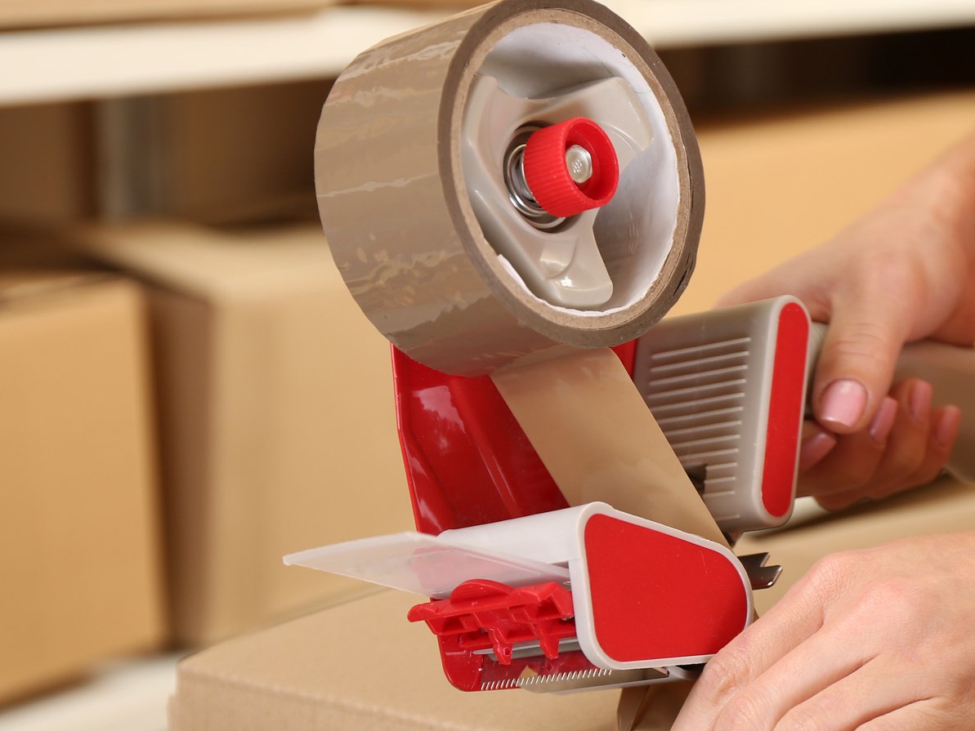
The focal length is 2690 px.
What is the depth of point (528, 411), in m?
0.745
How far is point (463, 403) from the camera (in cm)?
75.4
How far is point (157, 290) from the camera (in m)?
1.279
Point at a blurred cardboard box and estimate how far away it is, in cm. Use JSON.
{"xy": [261, 416], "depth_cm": 129.5}
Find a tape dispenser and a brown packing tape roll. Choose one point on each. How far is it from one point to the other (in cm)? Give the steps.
Tape dispenser: pixel (570, 352), depth ≈ 73.5 cm
Brown packing tape roll: pixel (432, 205), depth ≈ 68.0 cm
Gap across the image ≈ 4.5 cm
Depth gap = 73.5 - 68.0 = 5.5 cm
Distance = √(gap across the image² + depth gap²) = √(4.5² + 5.5²) = 7.1 cm
